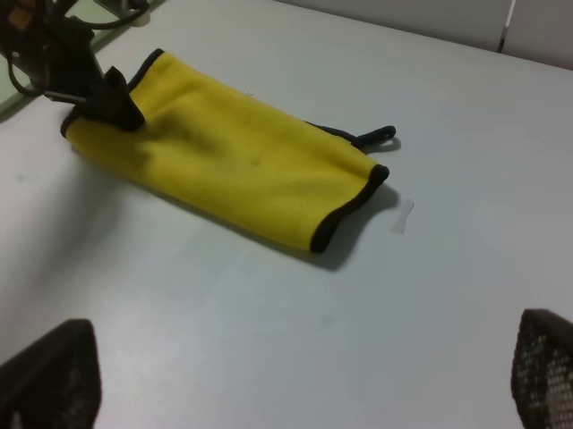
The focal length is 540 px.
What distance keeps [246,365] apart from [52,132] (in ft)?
1.131

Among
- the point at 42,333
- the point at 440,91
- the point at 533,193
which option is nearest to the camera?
the point at 42,333

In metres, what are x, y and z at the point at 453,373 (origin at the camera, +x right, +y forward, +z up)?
(0.119, 0.383, -0.110)

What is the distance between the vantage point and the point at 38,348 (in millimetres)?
101

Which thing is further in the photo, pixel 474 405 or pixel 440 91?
pixel 440 91

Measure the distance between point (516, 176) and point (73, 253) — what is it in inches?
15.91

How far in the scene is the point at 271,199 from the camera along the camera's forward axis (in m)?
0.479

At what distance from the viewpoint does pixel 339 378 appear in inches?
15.11

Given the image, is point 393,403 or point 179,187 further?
point 179,187

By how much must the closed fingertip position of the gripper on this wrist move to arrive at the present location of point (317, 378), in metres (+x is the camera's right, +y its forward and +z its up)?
(0.019, 0.265, -0.084)

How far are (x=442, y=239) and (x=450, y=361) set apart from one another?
0.369ft

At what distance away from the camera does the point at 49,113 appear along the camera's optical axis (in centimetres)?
59.6

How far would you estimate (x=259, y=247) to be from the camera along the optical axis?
1.519 feet

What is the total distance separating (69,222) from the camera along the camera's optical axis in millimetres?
491

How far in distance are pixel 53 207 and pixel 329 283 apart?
26.6 cm

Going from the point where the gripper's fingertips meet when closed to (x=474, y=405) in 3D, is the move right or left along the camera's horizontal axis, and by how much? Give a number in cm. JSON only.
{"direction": "right", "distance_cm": 12.4}

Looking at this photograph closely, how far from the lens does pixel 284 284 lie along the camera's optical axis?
43.7cm

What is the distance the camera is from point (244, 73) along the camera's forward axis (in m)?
0.630

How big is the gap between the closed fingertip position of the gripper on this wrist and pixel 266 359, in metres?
0.286

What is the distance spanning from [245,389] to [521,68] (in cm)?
47.3

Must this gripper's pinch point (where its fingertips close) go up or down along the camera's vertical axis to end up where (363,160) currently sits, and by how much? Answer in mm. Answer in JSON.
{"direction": "up", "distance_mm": 83}

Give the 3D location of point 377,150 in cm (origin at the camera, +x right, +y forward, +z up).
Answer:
(9.2, 53.6, 6.7)

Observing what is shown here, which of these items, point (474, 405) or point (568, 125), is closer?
point (474, 405)

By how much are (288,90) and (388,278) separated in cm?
26.7

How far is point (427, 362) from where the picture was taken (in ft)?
1.276

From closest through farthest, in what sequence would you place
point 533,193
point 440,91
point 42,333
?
point 42,333, point 533,193, point 440,91

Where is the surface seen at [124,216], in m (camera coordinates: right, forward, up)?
(-0.146, 0.492, 0.001)
